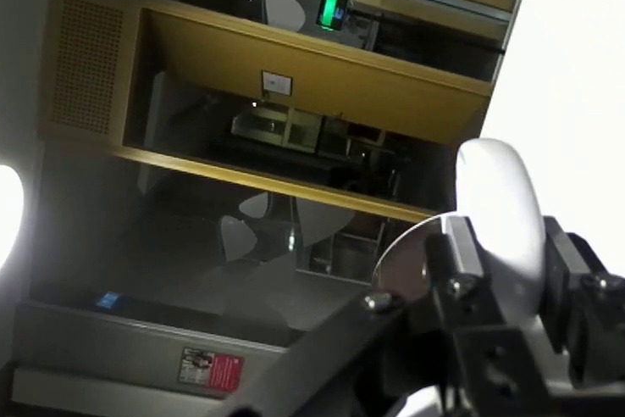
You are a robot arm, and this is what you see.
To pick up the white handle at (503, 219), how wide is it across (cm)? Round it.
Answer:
The white handle at (503, 219): about 2 cm.
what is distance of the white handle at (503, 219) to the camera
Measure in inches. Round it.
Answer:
That's 6 in.
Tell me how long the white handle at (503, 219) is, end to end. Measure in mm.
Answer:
I'd say 55 mm.
